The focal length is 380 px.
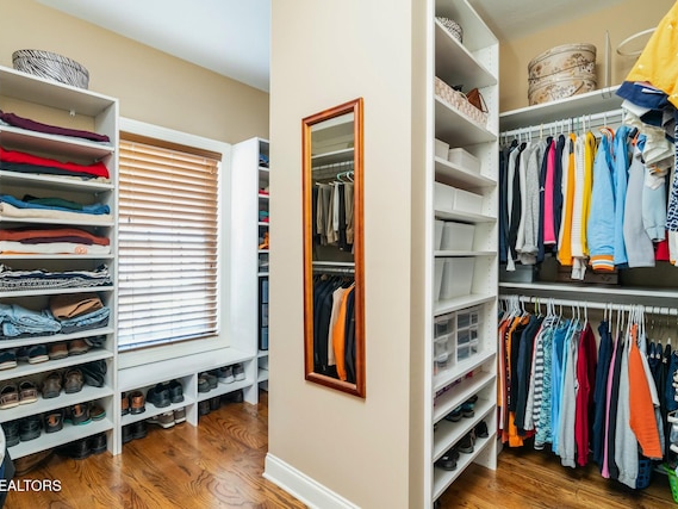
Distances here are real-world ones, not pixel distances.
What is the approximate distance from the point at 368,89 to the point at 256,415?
2297mm

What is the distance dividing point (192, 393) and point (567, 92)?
2.97 meters

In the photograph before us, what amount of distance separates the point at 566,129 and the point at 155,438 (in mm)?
3173

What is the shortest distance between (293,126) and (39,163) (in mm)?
1395

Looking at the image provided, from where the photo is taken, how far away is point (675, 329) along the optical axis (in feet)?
6.81

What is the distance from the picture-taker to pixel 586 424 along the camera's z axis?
194 cm

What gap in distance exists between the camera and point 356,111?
1.55 meters

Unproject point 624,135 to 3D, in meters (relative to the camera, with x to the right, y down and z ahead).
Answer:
(1.38, -0.57, 1.82)

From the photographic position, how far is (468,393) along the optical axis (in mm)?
1822

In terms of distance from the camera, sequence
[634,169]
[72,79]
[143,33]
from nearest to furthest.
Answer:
1. [634,169]
2. [72,79]
3. [143,33]

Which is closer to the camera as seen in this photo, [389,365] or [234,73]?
[389,365]

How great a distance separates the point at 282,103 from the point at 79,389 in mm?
1981

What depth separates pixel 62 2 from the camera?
2.24 meters

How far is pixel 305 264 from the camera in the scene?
1761 millimetres

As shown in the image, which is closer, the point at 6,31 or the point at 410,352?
the point at 410,352

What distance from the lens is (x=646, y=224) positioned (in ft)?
5.42

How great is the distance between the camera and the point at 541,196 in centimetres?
207

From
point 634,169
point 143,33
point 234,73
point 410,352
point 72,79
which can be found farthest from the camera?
point 234,73

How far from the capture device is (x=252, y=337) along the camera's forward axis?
2924mm

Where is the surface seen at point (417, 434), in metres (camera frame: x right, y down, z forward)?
(0.31, 0.71, 1.48)

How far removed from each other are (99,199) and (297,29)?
1.58 metres

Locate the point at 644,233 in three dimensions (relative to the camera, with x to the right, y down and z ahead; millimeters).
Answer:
(1368, -97, 1700)

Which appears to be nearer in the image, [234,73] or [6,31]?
[6,31]
